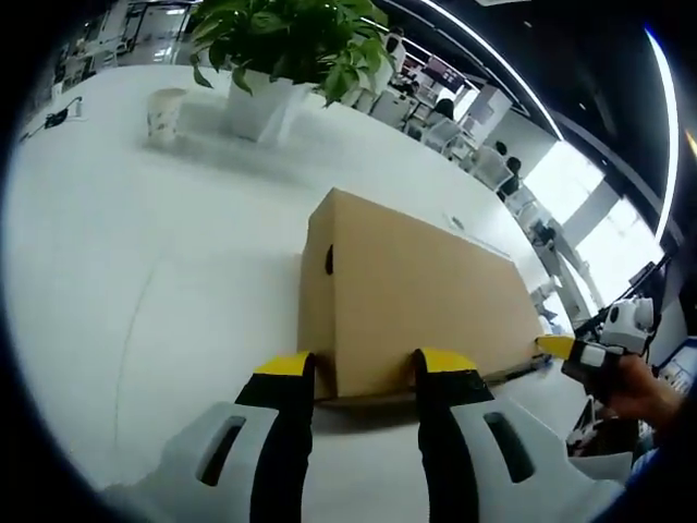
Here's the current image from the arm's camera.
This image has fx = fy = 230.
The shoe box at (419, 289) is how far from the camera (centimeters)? 15.2 centimeters
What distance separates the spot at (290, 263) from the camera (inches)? 9.1 inches
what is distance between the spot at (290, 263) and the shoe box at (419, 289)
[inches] 5.4 inches
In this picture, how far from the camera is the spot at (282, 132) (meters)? 0.375 meters
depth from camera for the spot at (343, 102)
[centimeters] 226.2 centimeters
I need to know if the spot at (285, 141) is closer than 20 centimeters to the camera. No
